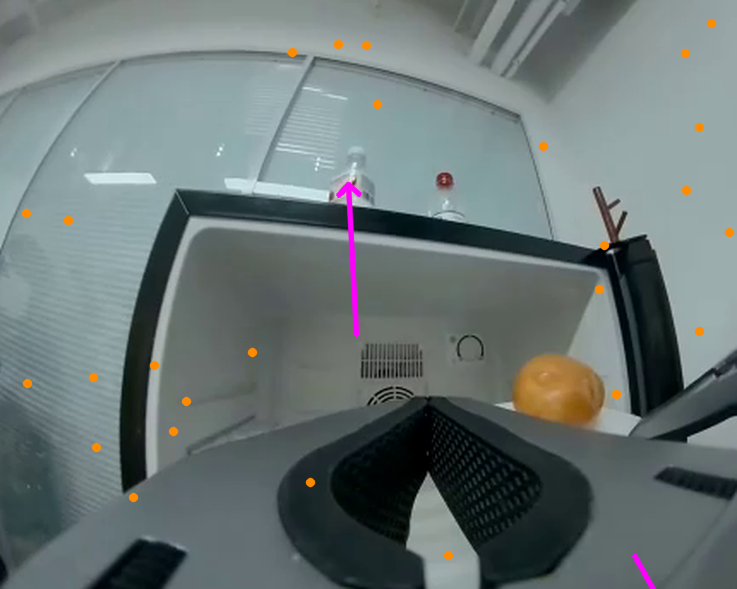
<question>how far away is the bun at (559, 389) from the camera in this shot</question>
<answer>I'd estimate 15.8 cm.</answer>
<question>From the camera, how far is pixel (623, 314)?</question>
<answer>Depth: 17.5 cm.</answer>
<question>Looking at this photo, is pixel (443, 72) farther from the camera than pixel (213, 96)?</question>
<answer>Yep.</answer>
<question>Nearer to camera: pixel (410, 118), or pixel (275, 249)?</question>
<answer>Pixel (275, 249) is nearer.</answer>
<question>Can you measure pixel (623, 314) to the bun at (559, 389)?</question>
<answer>Roughly 11.4 cm in a straight line.</answer>
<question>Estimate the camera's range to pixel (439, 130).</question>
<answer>Close to 88.6 cm.</answer>
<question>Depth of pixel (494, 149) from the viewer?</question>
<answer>90.7 cm or so.</answer>
